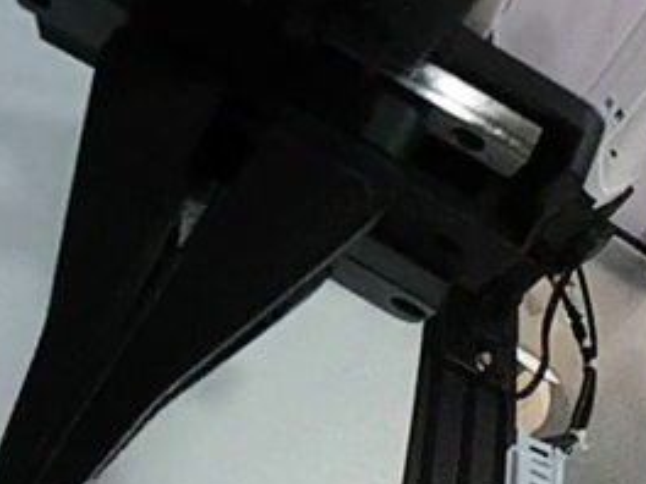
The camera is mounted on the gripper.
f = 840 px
From the viewpoint of this photo, pixel (15, 385) is 16 in away.
Between pixel (15, 201) and pixel (329, 99), the one more in the foreground is pixel (329, 99).
The estimated depth of pixel (211, 328) from the camera is 5 in.
Of pixel (397, 429) and pixel (480, 37), the more remote from the camera is pixel (397, 429).
As far as I can tell, pixel (6, 397) is 15 in from the camera.
Measured point to point, pixel (397, 429) and pixel (6, 397) are 10 in apart.
Pixel (15, 385) and pixel (480, 37) are 13 in apart.
